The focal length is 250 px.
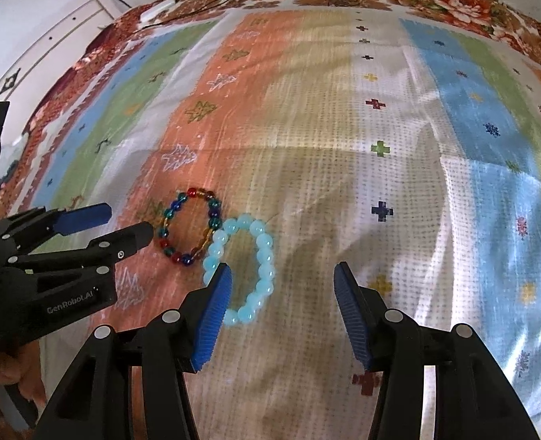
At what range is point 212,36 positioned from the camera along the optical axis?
0.362 meters

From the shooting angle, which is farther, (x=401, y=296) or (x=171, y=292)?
(x=171, y=292)

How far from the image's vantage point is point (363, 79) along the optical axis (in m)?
0.229

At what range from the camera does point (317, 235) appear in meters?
0.166

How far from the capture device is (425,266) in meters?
0.136

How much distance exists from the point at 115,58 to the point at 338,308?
76.1cm

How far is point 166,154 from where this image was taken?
0.236 metres

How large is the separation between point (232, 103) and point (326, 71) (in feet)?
0.385

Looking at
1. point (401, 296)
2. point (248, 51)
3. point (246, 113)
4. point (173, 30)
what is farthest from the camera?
point (173, 30)

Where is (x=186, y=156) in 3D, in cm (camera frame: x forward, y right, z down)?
(22.8, -8.4, -6.2)

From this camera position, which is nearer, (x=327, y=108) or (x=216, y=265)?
(x=216, y=265)

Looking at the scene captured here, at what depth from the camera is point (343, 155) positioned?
0.188m

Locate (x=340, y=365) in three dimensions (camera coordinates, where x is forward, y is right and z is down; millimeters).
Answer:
(125, 40, 88)

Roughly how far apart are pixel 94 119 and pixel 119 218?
0.260 metres

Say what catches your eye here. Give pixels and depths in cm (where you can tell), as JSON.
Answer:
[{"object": "striped cloth", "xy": [468, 141], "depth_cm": 16.8}, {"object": "pale blue bracelet", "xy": [266, 245]}, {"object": "multicolour bracelet", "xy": [216, 223]}]

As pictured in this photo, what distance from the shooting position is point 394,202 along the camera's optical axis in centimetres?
16.2

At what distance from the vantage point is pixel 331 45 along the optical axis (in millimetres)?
278

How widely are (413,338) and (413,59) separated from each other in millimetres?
343
